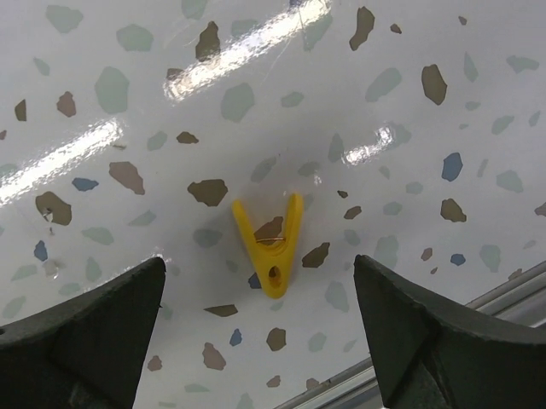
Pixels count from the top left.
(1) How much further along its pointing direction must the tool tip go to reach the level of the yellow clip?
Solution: 0.013m
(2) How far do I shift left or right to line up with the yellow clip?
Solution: right by 0.005m
